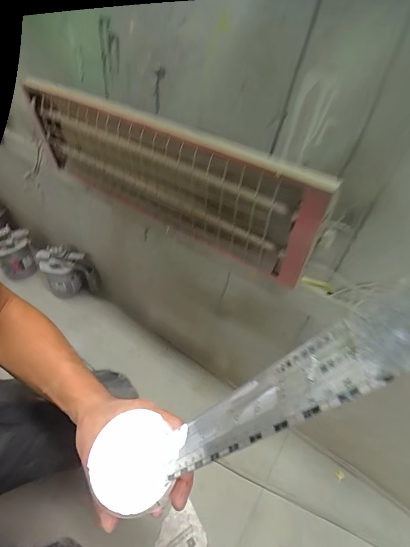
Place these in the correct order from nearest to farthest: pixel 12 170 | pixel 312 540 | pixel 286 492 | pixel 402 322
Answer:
1. pixel 402 322
2. pixel 312 540
3. pixel 286 492
4. pixel 12 170

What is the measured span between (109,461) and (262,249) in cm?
33.6

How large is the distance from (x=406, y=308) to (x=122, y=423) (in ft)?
0.74

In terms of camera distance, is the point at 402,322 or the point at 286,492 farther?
the point at 286,492

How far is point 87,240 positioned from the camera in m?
0.94

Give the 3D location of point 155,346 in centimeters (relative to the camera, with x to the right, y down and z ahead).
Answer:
(-15.9, 23.3, 94.2)

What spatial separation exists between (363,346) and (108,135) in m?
0.51

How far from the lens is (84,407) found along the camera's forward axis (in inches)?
11.97

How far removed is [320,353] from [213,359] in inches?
28.13

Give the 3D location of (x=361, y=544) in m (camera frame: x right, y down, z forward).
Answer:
(0.337, 0.584, 0.637)

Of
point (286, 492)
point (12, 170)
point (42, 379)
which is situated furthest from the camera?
point (12, 170)

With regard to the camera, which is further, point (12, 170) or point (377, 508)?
point (12, 170)

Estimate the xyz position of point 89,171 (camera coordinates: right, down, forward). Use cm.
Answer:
(-23.1, -20.5, 59.0)

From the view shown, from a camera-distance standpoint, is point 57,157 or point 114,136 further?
point 57,157

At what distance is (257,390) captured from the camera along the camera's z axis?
0.16m

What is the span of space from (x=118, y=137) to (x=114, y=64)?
15.0 cm

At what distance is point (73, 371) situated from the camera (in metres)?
0.34

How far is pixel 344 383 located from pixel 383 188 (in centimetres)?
41.2

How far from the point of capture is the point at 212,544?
2.059 feet

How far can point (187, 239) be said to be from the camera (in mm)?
566

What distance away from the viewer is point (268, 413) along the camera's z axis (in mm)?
152

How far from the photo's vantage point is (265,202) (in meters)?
0.39

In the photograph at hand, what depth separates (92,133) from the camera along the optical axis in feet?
1.68
